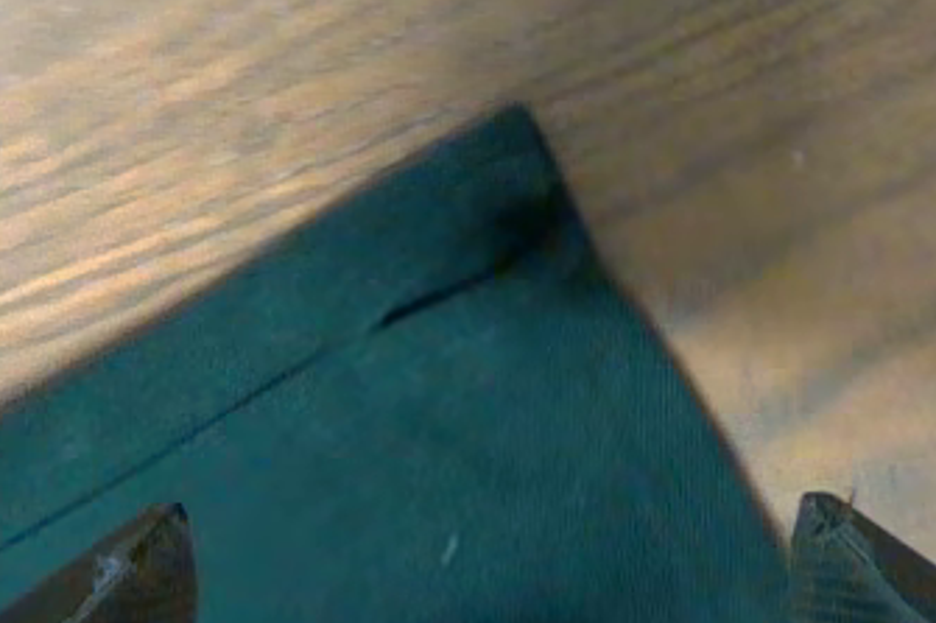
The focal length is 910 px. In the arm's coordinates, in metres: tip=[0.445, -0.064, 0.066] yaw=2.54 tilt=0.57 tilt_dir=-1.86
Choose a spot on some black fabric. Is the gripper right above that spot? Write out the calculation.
Black fabric: pixel (490, 557)
Where the gripper would land: (568, 472)
Offset right in the image ≈ -0.016 m
Offset up in the image ≈ -0.016 m
Image right, in the arm's axes = (cos(yaw), sin(yaw)) = (cos(2.54), sin(2.54)) = (-0.824, 0.566)
Image up, in the arm's axes = (-sin(yaw), cos(yaw)) = (-0.566, -0.824)
Move = offset right * image right + offset up * image up = -0.016 * (-0.824, 0.566) + (-0.016) * (-0.566, -0.824) = (0.022, 0.004) m
Target = tip + move = (0.445, -0.064) + (0.022, 0.004) = (0.467, -0.060) m
Distance to move = sqrt(0.022^2 + 0.004^2) = 0.022 m
Lined up (within 0.02 m)? 0.022 >= 0.02, so no
